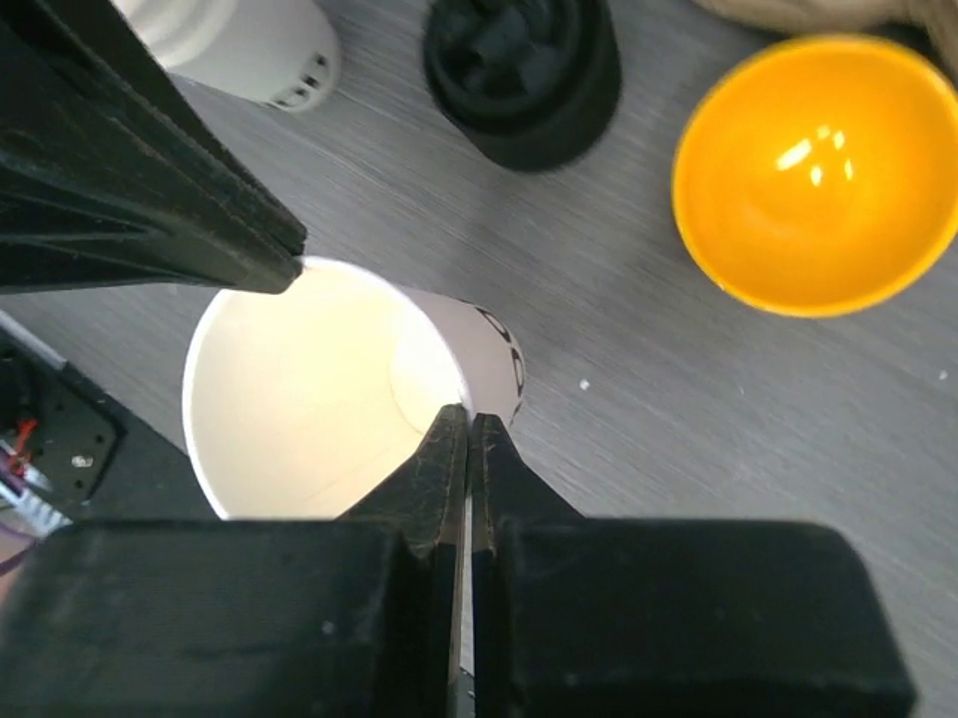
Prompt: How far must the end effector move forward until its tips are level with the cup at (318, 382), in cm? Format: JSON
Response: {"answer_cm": 4.0}

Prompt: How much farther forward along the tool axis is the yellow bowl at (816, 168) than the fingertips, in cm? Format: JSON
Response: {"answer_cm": 15.6}

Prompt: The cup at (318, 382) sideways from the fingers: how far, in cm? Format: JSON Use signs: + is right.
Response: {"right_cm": -5.3}

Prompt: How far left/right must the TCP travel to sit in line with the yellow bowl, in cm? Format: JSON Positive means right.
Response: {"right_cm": 15.6}

